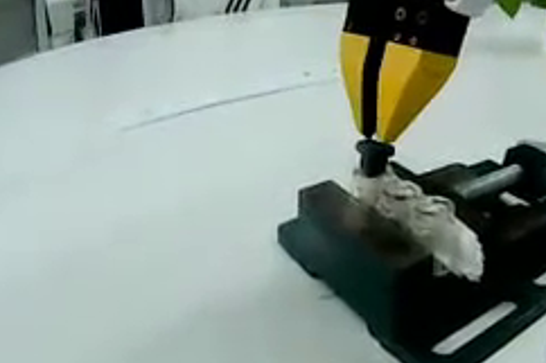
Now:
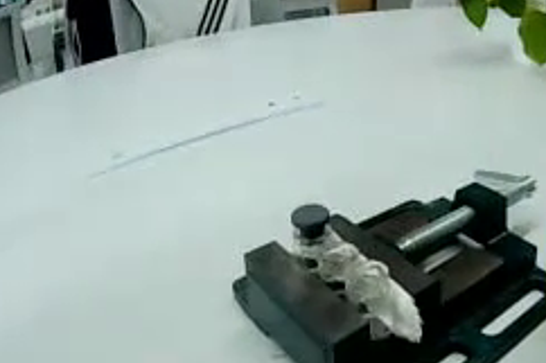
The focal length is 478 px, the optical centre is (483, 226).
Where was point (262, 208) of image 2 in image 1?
[304, 164]
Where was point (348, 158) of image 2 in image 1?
hidden
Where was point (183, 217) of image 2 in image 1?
[222, 168]
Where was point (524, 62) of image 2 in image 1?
out of view
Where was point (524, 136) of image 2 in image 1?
out of view
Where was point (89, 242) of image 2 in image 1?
[121, 188]
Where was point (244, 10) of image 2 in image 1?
out of view
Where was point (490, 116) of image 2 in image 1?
[524, 98]
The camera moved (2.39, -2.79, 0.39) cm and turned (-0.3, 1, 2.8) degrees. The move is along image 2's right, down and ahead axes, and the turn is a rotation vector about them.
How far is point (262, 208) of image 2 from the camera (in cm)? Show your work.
Same point in image 1: (304, 164)
Lens distortion: too large to triangulate
Depth by eye ≈ 33.1 cm
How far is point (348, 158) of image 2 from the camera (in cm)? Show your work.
Same point in image 1: hidden, so can't triangulate
Depth by eye ≈ 41.6 cm
